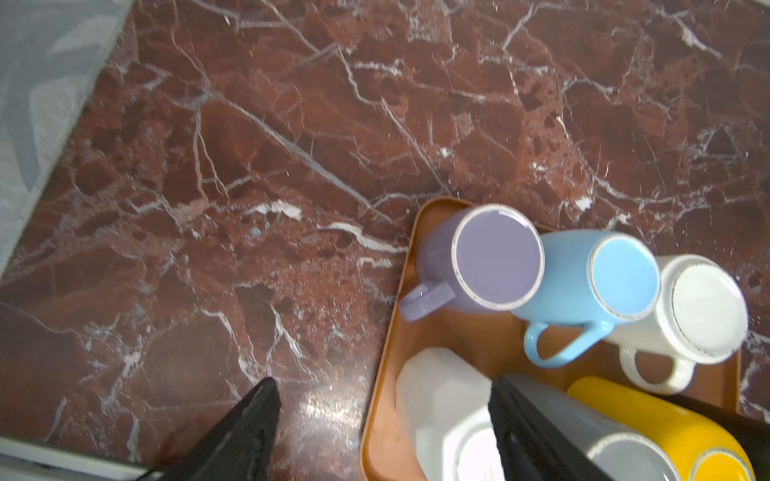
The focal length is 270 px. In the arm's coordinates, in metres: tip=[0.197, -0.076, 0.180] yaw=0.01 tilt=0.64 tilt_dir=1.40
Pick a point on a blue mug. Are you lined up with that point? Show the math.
Blue mug: pixel (600, 286)
Where the gripper would land if lowered vertically: (357, 324)
Offset right in the image ≈ 0.163 m
Offset up in the image ≈ 0.033 m
Image right, in the arm's axes = (cos(yaw), sin(yaw)) = (cos(0.01), sin(0.01)) = (1.000, 0.010)
Image up, in the arm's axes = (-sin(yaw), cos(yaw)) = (-0.010, 1.000)
Move = offset right * image right + offset up * image up = 0.163 * (1.000, 0.010) + 0.033 * (-0.010, 1.000) = (0.163, 0.035) m
Goal = tip + move = (0.197, -0.076) + (0.163, 0.035) = (0.360, -0.041) m
Length of the move = sqrt(0.163^2 + 0.035^2) = 0.167 m
Lined up (within 0.02 m)? 0.167 >= 0.02, so no
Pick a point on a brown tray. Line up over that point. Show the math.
Brown tray: pixel (485, 338)
Where the gripper would land if lowered vertically: (357, 324)
Offset right in the image ≈ 0.132 m
Offset up in the image ≈ -0.015 m
Image right, in the arm's axes = (cos(yaw), sin(yaw)) = (cos(0.01), sin(0.01)) = (1.000, 0.010)
Image up, in the arm's axes = (-sin(yaw), cos(yaw)) = (-0.010, 1.000)
Move = offset right * image right + offset up * image up = 0.132 * (1.000, 0.010) + (-0.015) * (-0.010, 1.000) = (0.132, -0.014) m
Goal = tip + move = (0.197, -0.076) + (0.132, -0.014) = (0.329, -0.090) m
Length of the move = sqrt(0.132^2 + (-0.014)^2) = 0.133 m
Lined up before moving (within 0.02 m)? 0.133 >= 0.02, so no
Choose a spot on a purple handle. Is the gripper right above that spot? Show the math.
Purple handle: pixel (429, 296)
Where the gripper would land if lowered vertically: (357, 324)
Offset right in the image ≈ 0.053 m
Offset up in the image ≈ 0.027 m
Image right, in the arm's axes = (cos(yaw), sin(yaw)) = (cos(0.01), sin(0.01)) = (1.000, 0.010)
Image up, in the arm's axes = (-sin(yaw), cos(yaw)) = (-0.010, 1.000)
Move = offset right * image right + offset up * image up = 0.053 * (1.000, 0.010) + 0.027 * (-0.010, 1.000) = (0.053, 0.028) m
Goal = tip + move = (0.197, -0.076) + (0.053, 0.028) = (0.250, -0.048) m
Length of the move = sqrt(0.053^2 + 0.028^2) = 0.060 m
Lined up (within 0.02 m)? 0.060 >= 0.02, so no
